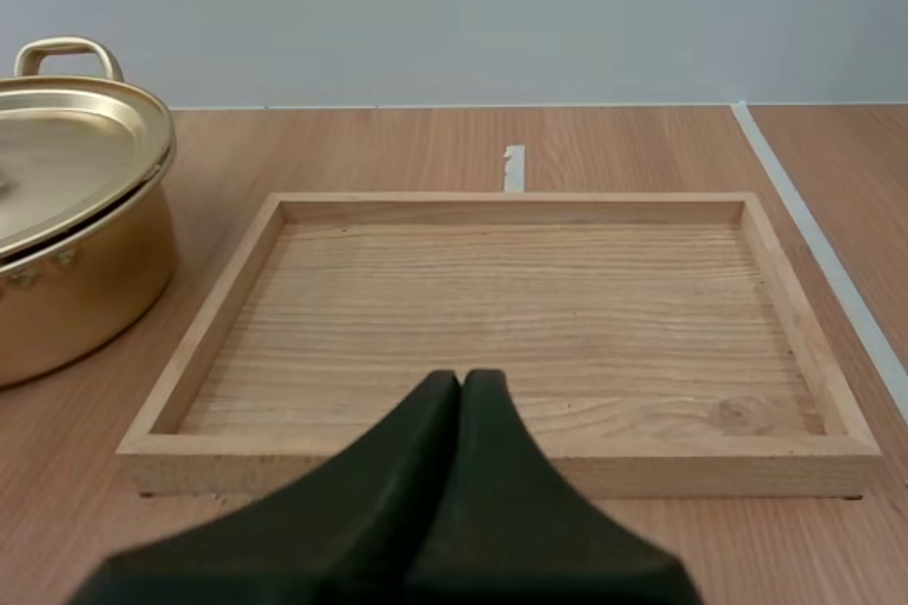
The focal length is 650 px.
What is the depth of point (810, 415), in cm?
24.6
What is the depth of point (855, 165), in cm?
40.8
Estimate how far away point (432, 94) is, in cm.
47.2
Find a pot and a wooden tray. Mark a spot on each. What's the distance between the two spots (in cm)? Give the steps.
Pot: at (87, 142), depth ≈ 29.0 cm
Wooden tray: at (653, 334), depth ≈ 28.1 cm
Difference in the image plane ≈ 26.8 cm
Depth difference = 29.0 - 28.1 = 0.9 cm
Distance = √(difference in the image plane² + depth difference²) = √(26.8² + 0.9²) = 26.8 cm
